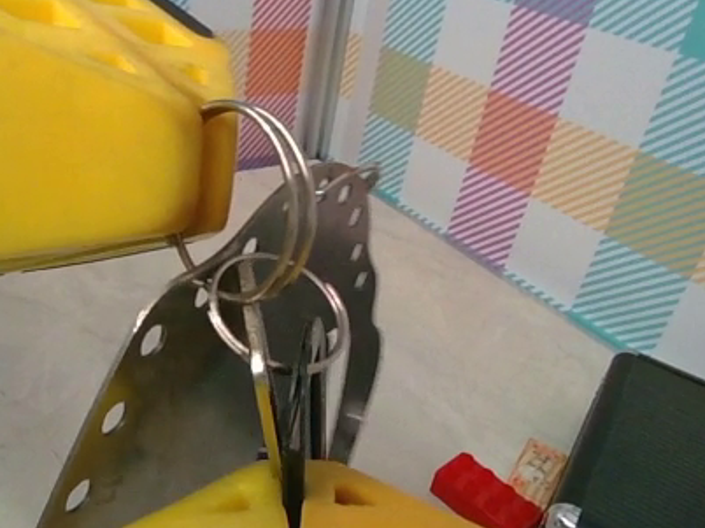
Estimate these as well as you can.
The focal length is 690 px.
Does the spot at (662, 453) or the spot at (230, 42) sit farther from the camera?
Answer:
spot at (230, 42)
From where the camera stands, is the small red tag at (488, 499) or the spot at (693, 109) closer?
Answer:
small red tag at (488, 499)
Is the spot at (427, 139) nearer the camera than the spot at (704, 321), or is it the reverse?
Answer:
spot at (704, 321)
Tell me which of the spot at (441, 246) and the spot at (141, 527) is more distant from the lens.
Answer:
spot at (441, 246)
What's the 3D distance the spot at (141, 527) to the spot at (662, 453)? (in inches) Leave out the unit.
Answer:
17.3
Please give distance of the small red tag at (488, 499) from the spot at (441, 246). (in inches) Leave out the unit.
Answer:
14.4
